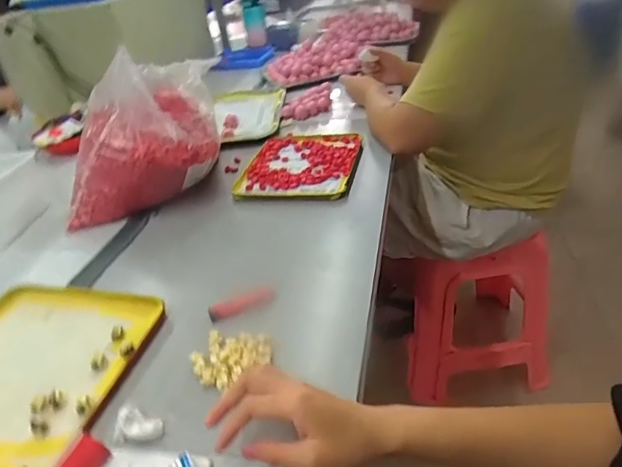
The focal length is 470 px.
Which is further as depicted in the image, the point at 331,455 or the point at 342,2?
the point at 342,2

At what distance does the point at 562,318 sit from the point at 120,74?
208.2 cm

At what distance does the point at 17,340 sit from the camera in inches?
21.61

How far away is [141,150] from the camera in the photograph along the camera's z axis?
0.710m

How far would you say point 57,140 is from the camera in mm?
1018

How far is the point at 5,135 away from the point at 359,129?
2.626 feet

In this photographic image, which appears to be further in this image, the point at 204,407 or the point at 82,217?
the point at 82,217

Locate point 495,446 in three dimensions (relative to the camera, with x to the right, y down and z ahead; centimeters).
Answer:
(15.1, 17.4, 38.4)

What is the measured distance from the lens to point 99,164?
27.50 inches

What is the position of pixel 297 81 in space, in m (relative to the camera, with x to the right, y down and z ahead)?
(-0.035, -0.396, 1.221)

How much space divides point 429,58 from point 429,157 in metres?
0.303

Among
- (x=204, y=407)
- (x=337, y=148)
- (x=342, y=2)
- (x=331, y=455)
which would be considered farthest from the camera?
(x=342, y=2)

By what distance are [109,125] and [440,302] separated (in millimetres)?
809

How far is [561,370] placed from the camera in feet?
4.941

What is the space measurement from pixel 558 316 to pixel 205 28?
6.268 feet

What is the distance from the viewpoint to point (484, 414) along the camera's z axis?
0.398 metres

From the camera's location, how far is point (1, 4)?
4.246 feet

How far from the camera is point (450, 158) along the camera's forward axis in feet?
3.234

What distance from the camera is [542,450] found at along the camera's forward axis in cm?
37.4

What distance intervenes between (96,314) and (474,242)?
731 mm

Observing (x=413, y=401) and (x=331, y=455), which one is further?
(x=413, y=401)

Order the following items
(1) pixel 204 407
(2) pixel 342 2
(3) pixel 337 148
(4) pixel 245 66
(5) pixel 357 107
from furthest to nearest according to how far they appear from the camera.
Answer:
(2) pixel 342 2 > (4) pixel 245 66 > (5) pixel 357 107 > (3) pixel 337 148 > (1) pixel 204 407

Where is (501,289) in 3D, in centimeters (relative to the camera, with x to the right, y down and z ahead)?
(60.4, 17.9, 149.3)
